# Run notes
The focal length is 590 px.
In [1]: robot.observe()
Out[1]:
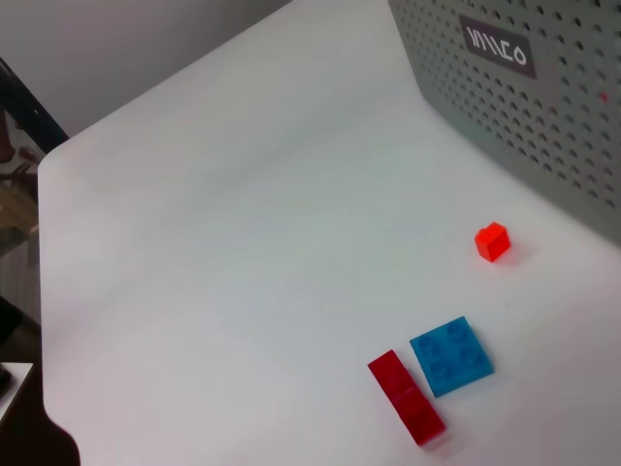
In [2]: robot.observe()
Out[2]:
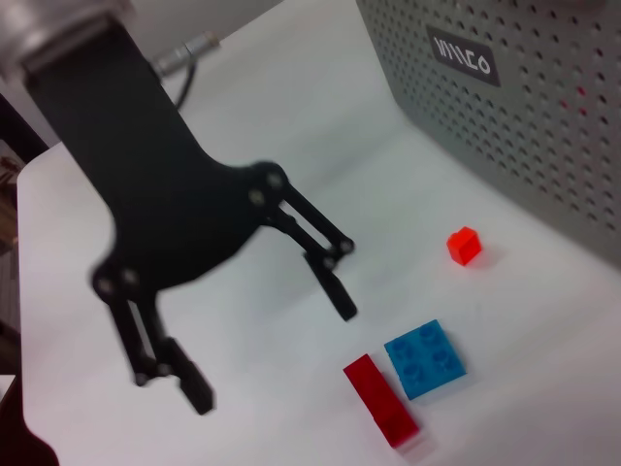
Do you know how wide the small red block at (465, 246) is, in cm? Around 1.9 cm, I'd say.
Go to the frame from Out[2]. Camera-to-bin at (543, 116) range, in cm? 26.4 cm or so.
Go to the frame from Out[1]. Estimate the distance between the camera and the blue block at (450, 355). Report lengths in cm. About 29.5 cm.
